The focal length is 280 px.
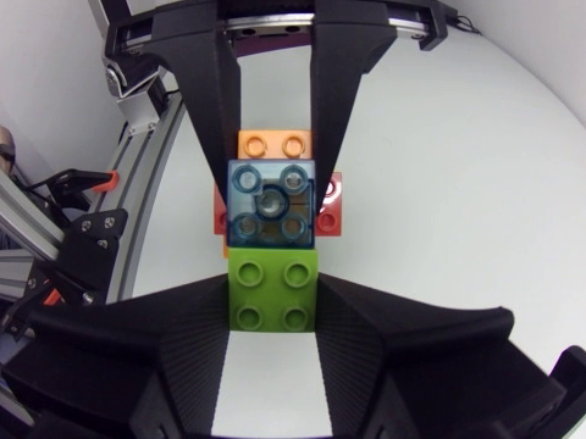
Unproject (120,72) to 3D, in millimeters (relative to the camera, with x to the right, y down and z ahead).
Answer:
(-230, -196, 281)

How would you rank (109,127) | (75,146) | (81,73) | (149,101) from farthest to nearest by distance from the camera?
(109,127), (75,146), (81,73), (149,101)

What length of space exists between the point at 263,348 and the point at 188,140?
0.322m

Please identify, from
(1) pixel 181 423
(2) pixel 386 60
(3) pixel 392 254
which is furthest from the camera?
(2) pixel 386 60

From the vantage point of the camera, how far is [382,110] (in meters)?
0.385

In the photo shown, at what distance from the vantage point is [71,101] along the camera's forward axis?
936mm

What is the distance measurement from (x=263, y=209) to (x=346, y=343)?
0.053m

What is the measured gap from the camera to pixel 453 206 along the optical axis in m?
0.274

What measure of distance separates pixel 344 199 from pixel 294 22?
21.8 centimetres

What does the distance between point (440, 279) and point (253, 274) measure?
0.675 feet

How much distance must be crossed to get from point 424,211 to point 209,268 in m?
0.232

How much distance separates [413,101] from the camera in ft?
1.292

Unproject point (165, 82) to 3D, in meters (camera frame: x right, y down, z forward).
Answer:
(-0.305, -0.330, 0.561)

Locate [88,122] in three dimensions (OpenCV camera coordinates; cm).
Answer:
(-105.0, -49.1, 108.5)

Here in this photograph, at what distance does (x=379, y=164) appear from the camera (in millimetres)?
323

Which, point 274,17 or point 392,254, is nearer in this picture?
point 274,17

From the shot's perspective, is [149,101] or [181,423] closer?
[181,423]

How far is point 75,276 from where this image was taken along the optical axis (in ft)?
0.618

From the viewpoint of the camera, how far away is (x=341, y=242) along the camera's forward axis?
26.9 cm

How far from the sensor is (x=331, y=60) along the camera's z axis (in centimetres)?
8.6

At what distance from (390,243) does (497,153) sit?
0.236m

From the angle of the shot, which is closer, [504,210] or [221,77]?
[221,77]

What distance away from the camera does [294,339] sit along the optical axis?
221mm
